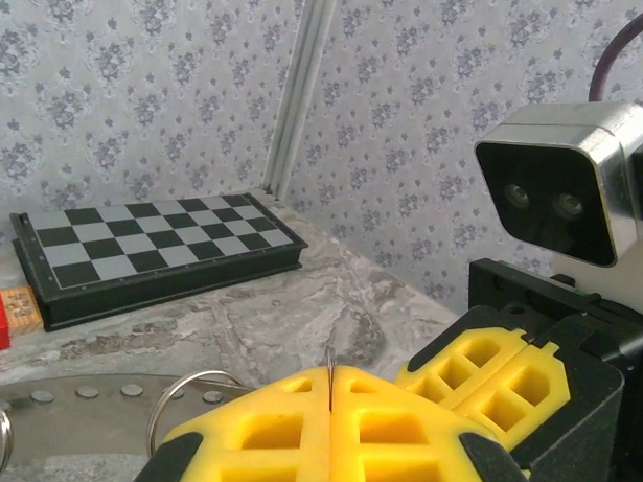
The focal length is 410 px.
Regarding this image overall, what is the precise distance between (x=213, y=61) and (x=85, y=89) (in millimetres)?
210

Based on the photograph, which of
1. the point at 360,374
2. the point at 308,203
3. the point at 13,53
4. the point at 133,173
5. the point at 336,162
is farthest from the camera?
the point at 308,203

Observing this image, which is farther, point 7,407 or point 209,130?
point 209,130

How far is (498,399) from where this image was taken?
0.117 meters

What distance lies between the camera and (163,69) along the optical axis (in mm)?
605

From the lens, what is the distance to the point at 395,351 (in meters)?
0.557

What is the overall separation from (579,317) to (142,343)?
436 mm

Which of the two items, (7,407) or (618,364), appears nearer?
(618,364)

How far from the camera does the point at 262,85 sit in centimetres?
77.6

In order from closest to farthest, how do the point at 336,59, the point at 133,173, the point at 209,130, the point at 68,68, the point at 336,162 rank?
1. the point at 68,68
2. the point at 133,173
3. the point at 209,130
4. the point at 336,59
5. the point at 336,162

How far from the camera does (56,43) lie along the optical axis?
1.587 ft

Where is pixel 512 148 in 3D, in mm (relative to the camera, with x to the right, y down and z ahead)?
(55, -27, 117)

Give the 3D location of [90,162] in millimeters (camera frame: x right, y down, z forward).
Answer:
(-332, -113, 586)

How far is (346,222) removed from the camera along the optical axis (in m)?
0.859

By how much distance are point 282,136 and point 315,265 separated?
332 millimetres

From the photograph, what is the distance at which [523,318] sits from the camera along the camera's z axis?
0.139 metres

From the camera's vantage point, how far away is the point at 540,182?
117 mm

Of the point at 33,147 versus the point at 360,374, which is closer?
the point at 360,374

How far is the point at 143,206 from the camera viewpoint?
0.612 meters

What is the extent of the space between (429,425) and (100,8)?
61.2 cm

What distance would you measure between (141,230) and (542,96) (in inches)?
23.87

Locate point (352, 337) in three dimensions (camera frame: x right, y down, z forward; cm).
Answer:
(4.3, 13.0, 55.8)

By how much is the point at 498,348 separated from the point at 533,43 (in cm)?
61.3
